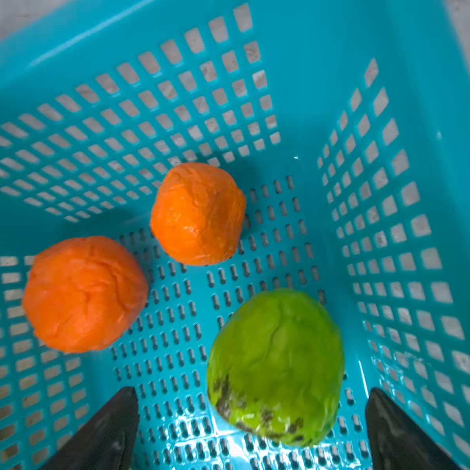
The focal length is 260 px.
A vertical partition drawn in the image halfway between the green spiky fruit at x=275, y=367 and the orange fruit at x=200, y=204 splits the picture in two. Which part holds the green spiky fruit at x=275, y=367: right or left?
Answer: right
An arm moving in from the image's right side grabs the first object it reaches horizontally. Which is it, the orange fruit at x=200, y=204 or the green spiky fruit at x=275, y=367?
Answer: the green spiky fruit
